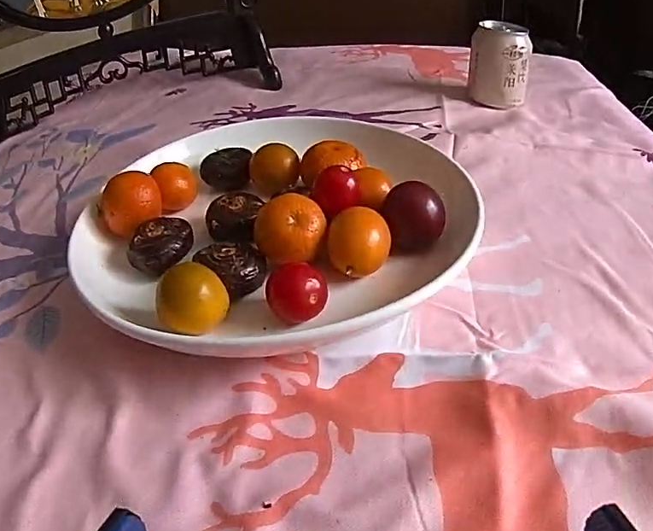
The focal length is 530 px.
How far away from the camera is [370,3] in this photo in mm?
1139

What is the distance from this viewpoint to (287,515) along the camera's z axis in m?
0.191

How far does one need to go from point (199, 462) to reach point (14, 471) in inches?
3.94

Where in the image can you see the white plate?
(446, 259)

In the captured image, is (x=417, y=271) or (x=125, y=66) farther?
(x=125, y=66)

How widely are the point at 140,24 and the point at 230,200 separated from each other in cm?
114.5

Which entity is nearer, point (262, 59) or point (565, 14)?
point (262, 59)

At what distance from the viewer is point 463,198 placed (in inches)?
12.68

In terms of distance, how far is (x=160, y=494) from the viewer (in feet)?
0.660

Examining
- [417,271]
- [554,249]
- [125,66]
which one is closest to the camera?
[417,271]

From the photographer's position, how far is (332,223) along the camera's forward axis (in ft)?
0.960

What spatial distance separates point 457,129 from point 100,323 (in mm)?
347

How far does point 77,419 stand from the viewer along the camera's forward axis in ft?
0.771

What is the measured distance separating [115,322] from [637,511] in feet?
0.825

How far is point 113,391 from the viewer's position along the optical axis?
0.815 feet

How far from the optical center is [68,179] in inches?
17.75

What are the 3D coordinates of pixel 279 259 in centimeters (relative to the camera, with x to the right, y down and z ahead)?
(-2.6, -0.3, 28.8)

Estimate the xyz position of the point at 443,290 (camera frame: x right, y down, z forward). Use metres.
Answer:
(0.066, 0.013, 0.292)
